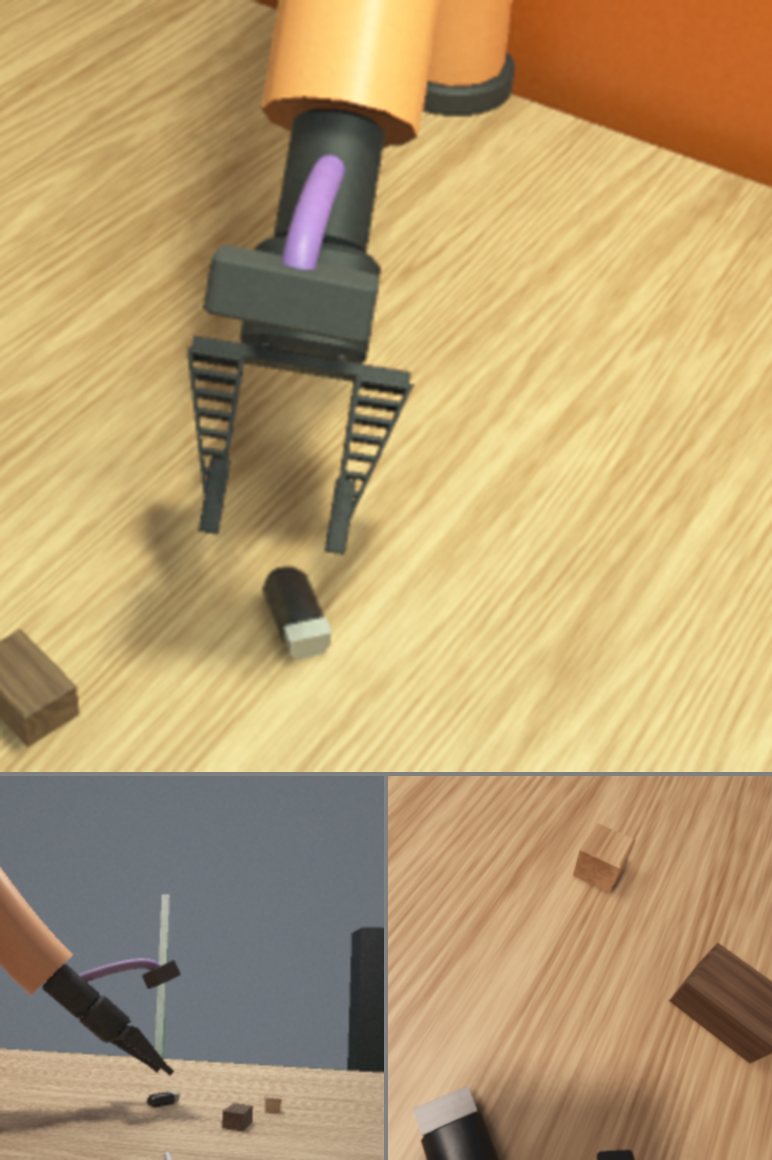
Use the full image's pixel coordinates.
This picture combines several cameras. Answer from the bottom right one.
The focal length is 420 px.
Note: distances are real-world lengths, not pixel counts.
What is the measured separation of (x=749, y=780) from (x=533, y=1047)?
9.00 inches

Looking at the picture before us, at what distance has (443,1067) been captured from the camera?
0.160 m

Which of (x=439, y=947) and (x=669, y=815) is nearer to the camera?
(x=439, y=947)

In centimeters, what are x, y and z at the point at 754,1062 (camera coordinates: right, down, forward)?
(7.5, 4.1, 18.8)

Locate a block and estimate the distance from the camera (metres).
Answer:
(737, 1005), 0.174 metres

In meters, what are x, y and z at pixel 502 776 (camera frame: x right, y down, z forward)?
(-0.046, -0.113, 0.243)

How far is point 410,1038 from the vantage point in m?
0.163

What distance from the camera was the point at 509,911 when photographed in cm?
20.0

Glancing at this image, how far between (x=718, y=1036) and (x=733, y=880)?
3.76 inches

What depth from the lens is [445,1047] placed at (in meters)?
0.164

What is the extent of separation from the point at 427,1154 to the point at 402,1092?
0.029 m

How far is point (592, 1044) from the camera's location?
177 mm

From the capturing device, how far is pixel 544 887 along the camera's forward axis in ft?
0.691

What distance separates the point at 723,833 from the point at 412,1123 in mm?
224

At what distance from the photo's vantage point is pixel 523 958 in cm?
19.0

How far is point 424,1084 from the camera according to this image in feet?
0.512
